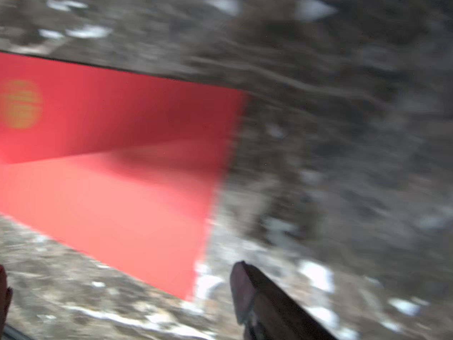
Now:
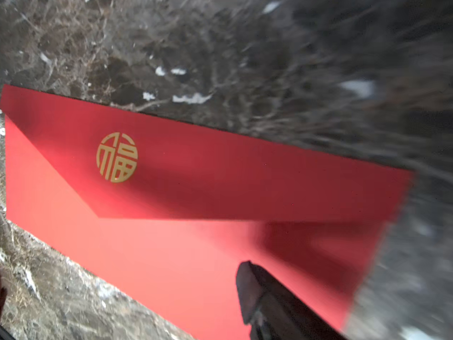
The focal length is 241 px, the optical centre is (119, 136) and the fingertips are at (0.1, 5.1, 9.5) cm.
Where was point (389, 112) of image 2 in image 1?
[251, 27]
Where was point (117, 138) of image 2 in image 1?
[21, 85]
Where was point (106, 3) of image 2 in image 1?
out of view
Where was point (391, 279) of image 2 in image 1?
[252, 179]
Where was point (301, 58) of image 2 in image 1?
out of view
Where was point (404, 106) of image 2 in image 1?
[261, 20]
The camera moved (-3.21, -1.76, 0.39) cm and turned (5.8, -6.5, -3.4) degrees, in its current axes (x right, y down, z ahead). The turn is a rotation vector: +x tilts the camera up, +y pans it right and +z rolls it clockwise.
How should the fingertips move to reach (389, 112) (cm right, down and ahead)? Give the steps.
Match in image 1: (251, 27)
Lens distortion: small
With the camera's turn undone = (251, 27) rotated by (-5.8, 6.5, 3.4) degrees = (289, 57)
Disparity in x = 289 - 389 = -100 px
Pixels from centre = 289 - 119 = 170 px
Depth = (focal length × move right - pixels from centre × move ahead) / disparity = (241 × (-3.21) - 170 × 0.39) / (-100) = (-773.61 - 66.3) / (-100) = -839.91 / (-100) = 8.4 cm
Right of the camera = (x - centre x) × depth / focal length = (389 - 119) × 8.4 / 241 = 9.4 cm
Down from the camera = (y - centre y) × depth / focal length = (112 - 136) × 8.4 / 241 = -0.8 cm
Offset = (right, down, depth) - fingertips = (9.4, -0.8, 8.4) - (0.1, 5.1, 9.5) = (9.3, -5.9, -1.1) cm
Between the fingers? no
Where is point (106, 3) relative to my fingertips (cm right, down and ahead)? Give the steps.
Match in image 1: out of view, so can't triangulate
Depth by eye ≈ 13.0 cm
Right of the camera ≈ -0.7 cm
Down from the camera ≈ -6.7 cm
Offset = (right, down, depth) - fingertips = (-0.7, -6.7, 13.0) - (0.1, 5.1, 9.5) = (-0.8, -11.8, 3.5) cm
Between the fingers? no
